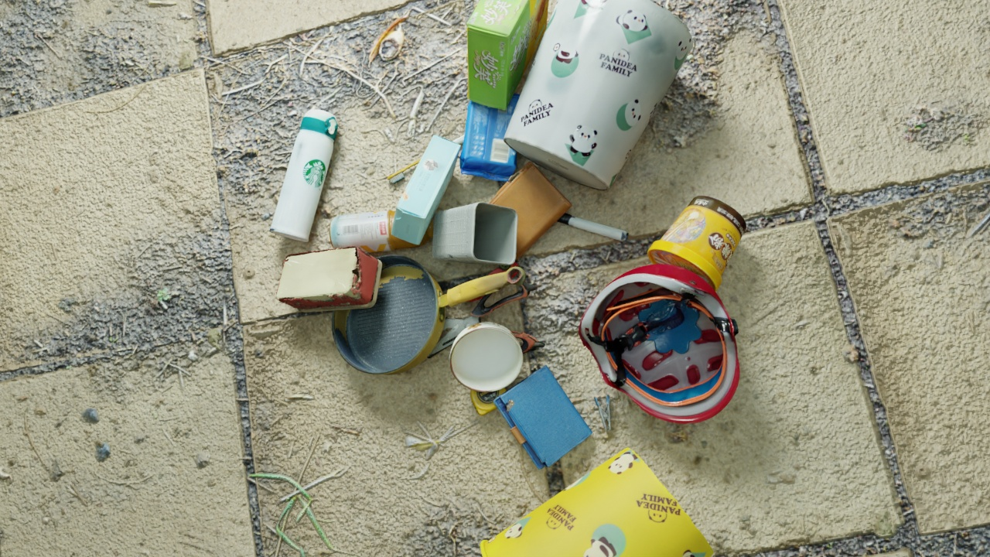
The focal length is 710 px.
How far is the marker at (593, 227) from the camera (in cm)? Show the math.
Edges: (559, 218), (627, 238)
Physical size parallel to the image plane ≈ 11.7 cm
Size in the image = √((627 - 559)² + (238 - 218)²) = 71 px
Depth = focal length × physical size / size in the image = 710 × 11.7 / 71 = 117.0 cm
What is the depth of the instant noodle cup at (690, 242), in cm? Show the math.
Edges: (715, 199), (683, 268)
Physical size parallel to the image plane ≈ 11.7 cm
Size in the image = √((715 - 683)² + (268 - 199)²) = 76 px
Depth = focal length × physical size / size in the image = 710 × 11.7 / 76 = 109.3 cm
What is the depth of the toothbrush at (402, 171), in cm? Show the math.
Edges: (388, 181), (463, 137)
Physical size parallel to the image plane ≈ 15.0 cm
Size in the image = √((463 - 388)² + (181 - 137)²) = 87 px
Depth = focal length × physical size / size in the image = 710 × 15.0 / 87 = 122.4 cm
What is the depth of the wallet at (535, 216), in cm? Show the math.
Edges: (516, 258), (571, 205)
Physical size parallel to the image plane ≈ 12.6 cm
Size in the image = √((571 - 516)² + (258 - 205)²) = 76 px
Depth = focal length × physical size / size in the image = 710 × 12.6 / 76 = 117.7 cm
